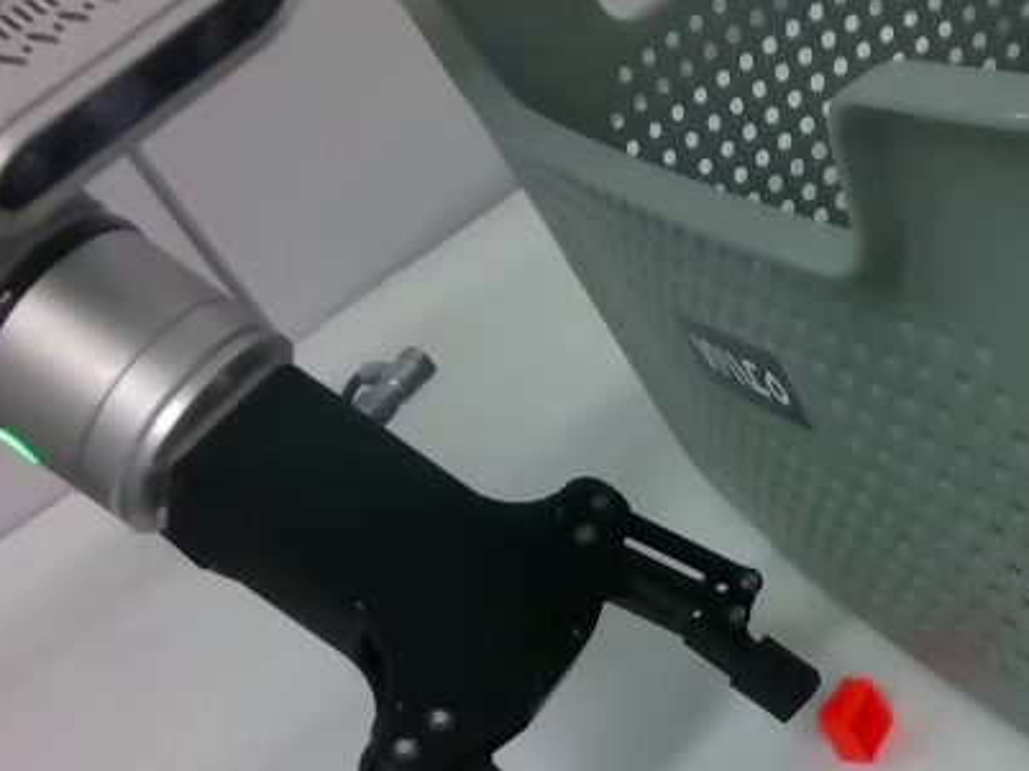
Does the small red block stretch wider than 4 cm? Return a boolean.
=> false
